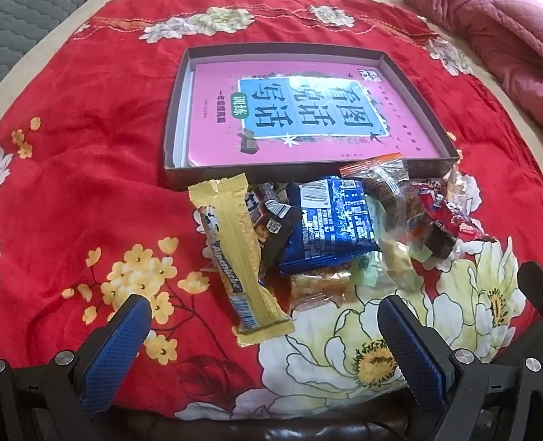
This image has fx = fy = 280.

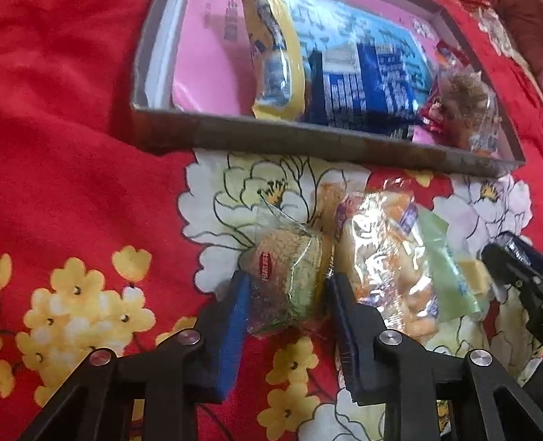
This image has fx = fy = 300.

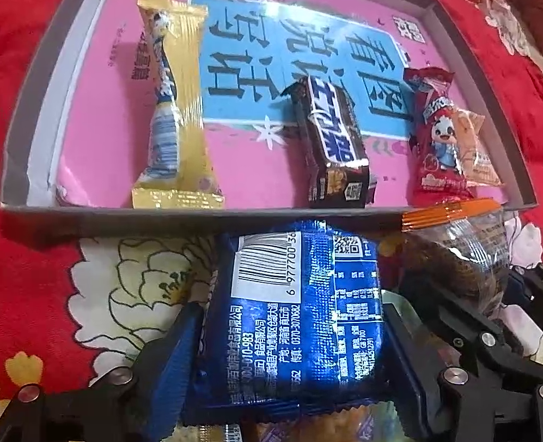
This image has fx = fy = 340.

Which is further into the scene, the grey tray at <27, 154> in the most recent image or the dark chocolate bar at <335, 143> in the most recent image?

dark chocolate bar

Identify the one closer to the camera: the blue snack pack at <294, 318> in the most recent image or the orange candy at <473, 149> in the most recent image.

blue snack pack

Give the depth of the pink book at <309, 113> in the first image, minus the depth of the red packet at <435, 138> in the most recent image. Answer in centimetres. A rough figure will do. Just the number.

12

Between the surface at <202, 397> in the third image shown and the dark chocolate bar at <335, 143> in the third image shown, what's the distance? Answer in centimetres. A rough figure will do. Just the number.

12

